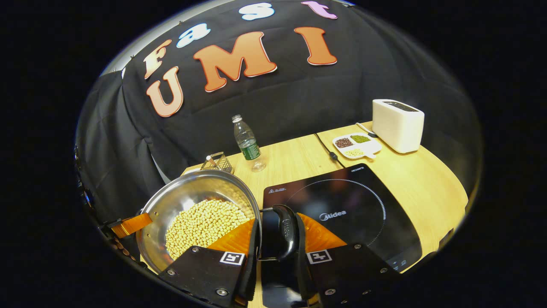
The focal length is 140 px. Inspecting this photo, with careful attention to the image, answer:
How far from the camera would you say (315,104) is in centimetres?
58.4

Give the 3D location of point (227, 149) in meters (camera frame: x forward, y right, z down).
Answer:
(0.725, -0.259, -0.049)

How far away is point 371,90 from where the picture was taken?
19.92 inches

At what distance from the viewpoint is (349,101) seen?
56.3cm

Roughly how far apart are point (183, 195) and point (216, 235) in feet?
0.427

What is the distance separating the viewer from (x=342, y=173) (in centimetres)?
28.9

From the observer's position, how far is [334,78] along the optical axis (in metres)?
0.500

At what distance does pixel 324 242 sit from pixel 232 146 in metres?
0.705

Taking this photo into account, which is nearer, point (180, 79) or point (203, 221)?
point (203, 221)

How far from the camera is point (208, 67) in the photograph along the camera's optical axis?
0.450m

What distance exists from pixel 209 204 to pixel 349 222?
262 mm

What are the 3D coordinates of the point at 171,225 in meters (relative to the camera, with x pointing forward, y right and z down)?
(0.189, -0.215, 0.162)

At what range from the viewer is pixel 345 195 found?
236 millimetres

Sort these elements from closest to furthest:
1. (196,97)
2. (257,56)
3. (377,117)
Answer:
(377,117) < (257,56) < (196,97)

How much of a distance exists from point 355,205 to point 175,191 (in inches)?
14.29

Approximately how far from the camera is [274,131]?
668mm

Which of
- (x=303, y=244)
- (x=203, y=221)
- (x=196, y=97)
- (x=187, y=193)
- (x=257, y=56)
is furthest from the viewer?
(x=196, y=97)

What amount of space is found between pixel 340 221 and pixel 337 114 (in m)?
0.599

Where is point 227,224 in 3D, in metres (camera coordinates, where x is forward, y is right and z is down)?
(0.188, -0.074, 0.124)

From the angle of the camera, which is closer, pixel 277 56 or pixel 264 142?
pixel 277 56

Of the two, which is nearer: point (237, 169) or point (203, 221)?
point (203, 221)

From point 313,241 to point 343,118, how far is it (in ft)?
2.302

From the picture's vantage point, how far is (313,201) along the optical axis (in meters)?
0.254
